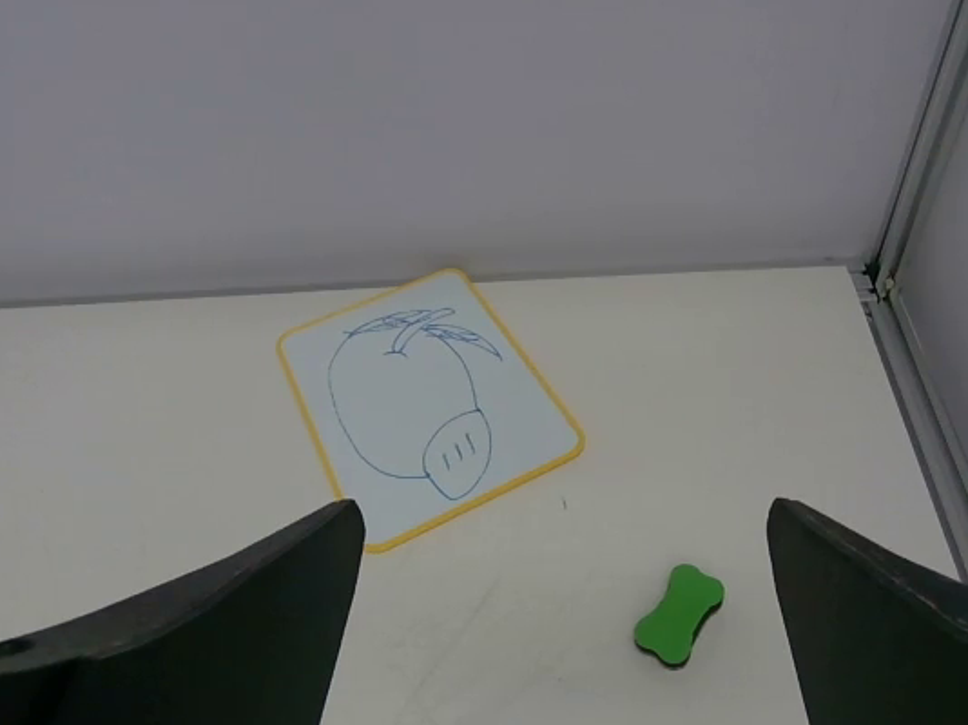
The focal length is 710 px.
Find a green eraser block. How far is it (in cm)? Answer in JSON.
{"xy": [667, 631], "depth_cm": 48.6}
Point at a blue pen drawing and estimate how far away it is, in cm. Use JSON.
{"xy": [414, 423], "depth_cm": 64.2}
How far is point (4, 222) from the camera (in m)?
0.744
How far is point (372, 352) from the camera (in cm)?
70.5
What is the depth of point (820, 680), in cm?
12.1
